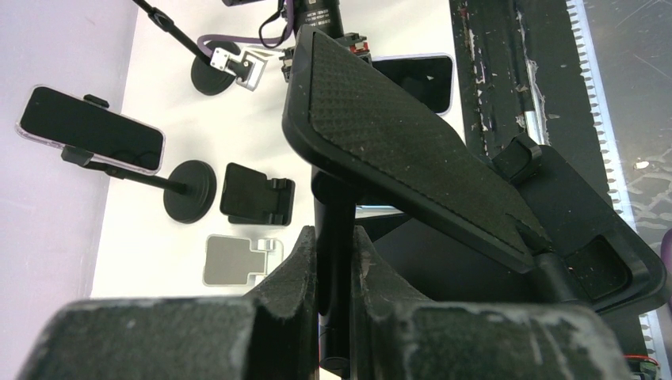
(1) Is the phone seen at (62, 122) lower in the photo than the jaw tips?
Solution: No
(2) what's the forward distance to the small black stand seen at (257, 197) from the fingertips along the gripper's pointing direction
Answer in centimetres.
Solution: 21.5 cm
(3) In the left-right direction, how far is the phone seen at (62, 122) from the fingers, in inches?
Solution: 12.7 in to the left
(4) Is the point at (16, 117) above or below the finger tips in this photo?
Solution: Above
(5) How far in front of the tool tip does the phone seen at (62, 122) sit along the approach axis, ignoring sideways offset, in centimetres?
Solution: 23.6 cm
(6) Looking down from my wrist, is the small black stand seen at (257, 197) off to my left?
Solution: Yes
